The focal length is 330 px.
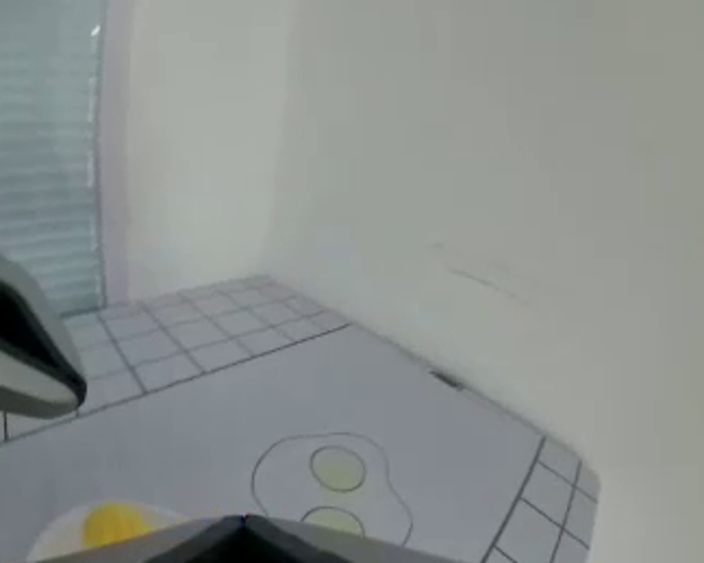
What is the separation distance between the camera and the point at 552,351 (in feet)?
1.163

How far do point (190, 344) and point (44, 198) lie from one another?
279 millimetres

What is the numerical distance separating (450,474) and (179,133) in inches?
20.49

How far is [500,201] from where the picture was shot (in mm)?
379

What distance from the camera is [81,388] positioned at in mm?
124

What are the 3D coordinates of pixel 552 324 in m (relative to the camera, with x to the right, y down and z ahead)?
(0.220, 0.038, 0.355)

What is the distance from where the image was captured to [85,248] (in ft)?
1.197

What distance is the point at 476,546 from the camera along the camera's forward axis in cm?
19.5

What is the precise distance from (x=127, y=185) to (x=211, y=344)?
24.8 cm

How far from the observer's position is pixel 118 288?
0.393 metres

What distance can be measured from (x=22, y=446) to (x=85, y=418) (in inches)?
2.32

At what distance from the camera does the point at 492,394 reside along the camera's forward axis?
1.293ft

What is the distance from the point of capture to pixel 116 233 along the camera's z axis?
375 mm

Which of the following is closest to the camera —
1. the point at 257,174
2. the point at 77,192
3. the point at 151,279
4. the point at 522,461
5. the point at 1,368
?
the point at 1,368

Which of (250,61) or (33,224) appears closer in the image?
(33,224)

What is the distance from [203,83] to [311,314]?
0.375 m

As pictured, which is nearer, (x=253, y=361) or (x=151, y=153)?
(x=253, y=361)

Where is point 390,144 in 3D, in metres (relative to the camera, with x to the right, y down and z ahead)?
(0.054, -0.180, 0.449)

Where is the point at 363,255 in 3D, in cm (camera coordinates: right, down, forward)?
(1.7, -3.7, 49.2)

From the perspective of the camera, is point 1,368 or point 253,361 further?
point 253,361

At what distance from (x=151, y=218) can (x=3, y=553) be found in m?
0.432

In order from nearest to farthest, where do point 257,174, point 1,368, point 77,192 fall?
point 1,368 → point 77,192 → point 257,174

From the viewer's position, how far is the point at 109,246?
1.219 feet
